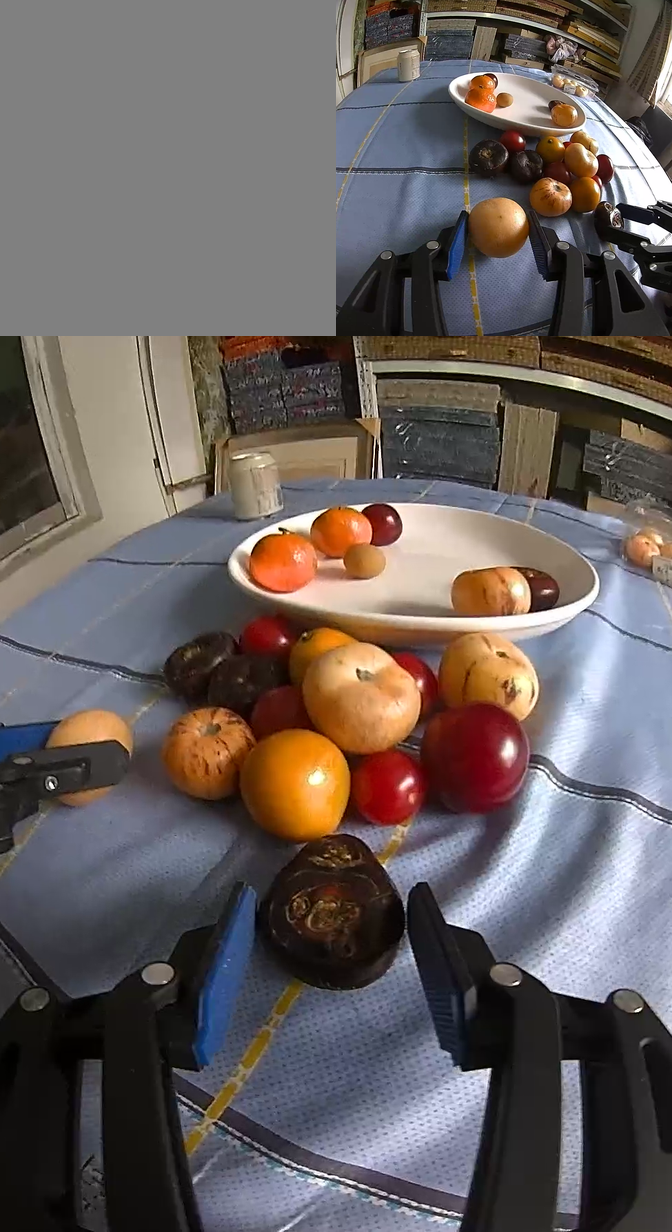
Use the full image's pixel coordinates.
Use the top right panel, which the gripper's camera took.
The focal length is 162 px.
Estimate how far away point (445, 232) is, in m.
0.093
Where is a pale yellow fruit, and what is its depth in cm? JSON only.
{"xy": [564, 115], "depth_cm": 23.2}
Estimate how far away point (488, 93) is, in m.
0.210
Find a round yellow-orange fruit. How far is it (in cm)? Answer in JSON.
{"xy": [499, 227], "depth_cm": 10.1}
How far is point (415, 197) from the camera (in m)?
0.142
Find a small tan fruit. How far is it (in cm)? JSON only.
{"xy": [504, 99], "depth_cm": 25.4}
